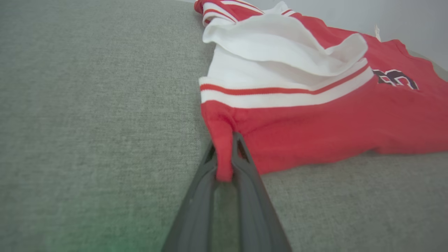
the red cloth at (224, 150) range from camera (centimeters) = 8.7
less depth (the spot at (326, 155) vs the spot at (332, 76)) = spot at (326, 155)
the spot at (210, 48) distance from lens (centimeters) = 15.8
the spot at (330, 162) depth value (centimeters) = 11.9
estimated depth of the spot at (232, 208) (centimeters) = 8.7
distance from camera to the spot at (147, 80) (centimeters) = 11.8
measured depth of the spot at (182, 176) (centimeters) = 9.0
